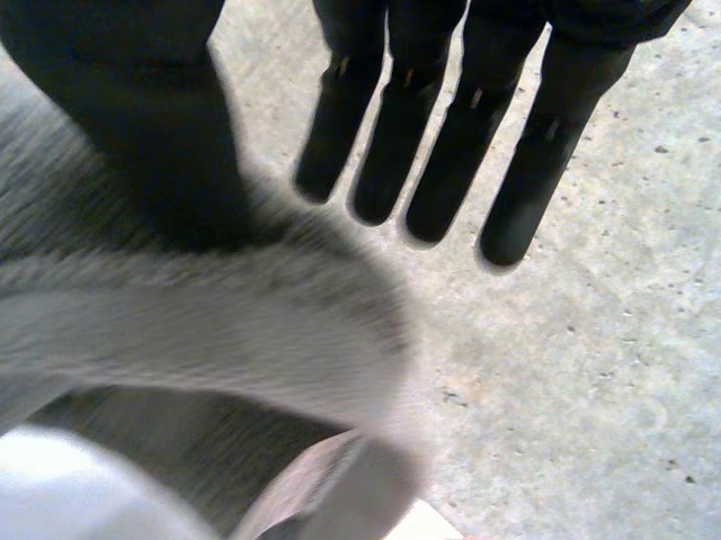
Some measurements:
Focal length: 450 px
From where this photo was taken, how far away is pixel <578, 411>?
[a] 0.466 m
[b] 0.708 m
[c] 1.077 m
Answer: a
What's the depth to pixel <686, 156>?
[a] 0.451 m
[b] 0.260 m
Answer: a
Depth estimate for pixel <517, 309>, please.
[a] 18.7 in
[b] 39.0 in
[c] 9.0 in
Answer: a
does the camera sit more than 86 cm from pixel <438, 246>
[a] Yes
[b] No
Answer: b
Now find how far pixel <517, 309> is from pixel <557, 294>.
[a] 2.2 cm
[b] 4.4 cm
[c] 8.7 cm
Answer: b
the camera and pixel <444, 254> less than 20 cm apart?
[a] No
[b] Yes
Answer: a
